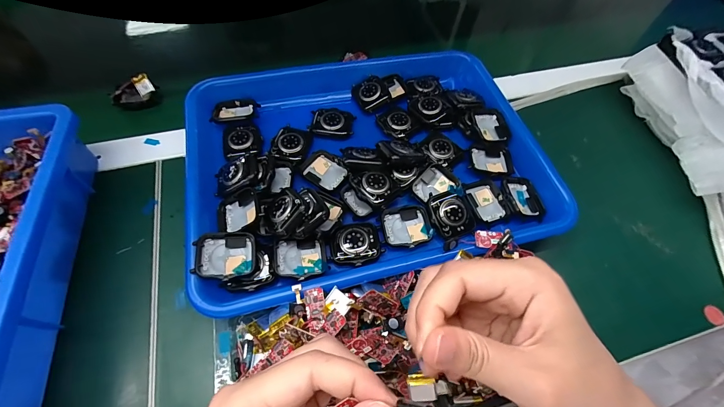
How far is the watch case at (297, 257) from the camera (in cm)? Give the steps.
Opposite edges: (273, 262), (326, 262)
Real span ~ 4.3 cm
Span in pixels = 326 - 273 = 53 px
Focal length ~ 320 px
Distance from the camera = focal length * real span / span in pixels = 320 * 4.3 / 53 = 26.0 cm
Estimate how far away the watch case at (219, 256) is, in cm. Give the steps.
Opposite edges: (195, 256), (255, 256)
Real span ~ 4.6 cm
Span in pixels = 255 - 195 = 60 px
Distance from the camera = focal length * real span / span in pixels = 320 * 4.6 / 60 = 24.5 cm
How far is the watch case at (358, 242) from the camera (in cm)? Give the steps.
Opposite edges: (329, 243), (380, 243)
Real span ~ 4.3 cm
Span in pixels = 380 - 329 = 51 px
Distance from the camera = focal length * real span / span in pixels = 320 * 4.3 / 51 = 27.0 cm
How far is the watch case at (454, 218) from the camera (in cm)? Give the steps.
Opposite edges: (443, 192), (458, 236)
Real span ~ 4.2 cm
Span in pixels = sqrt((458 - 443)**2 + (236 - 192)**2) = 46 px
Distance from the camera = focal length * real span / span in pixels = 320 * 4.2 / 46 = 29.2 cm
